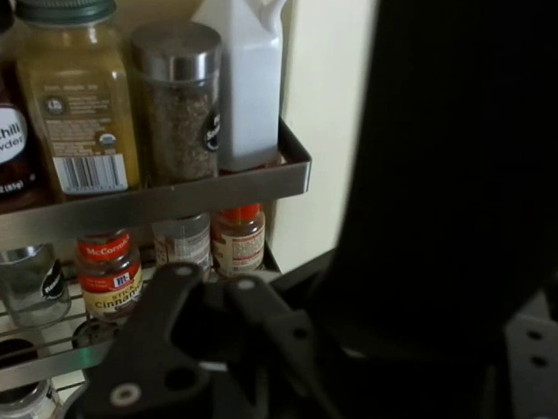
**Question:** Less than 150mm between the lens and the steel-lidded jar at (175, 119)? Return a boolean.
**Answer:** false

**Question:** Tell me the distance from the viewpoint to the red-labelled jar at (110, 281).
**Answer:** 314mm

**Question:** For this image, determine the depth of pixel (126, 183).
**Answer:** 246mm

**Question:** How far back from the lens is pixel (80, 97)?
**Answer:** 208mm

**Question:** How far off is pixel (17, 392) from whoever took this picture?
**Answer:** 334mm

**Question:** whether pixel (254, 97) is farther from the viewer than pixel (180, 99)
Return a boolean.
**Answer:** true

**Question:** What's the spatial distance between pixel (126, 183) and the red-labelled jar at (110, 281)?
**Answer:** 99mm

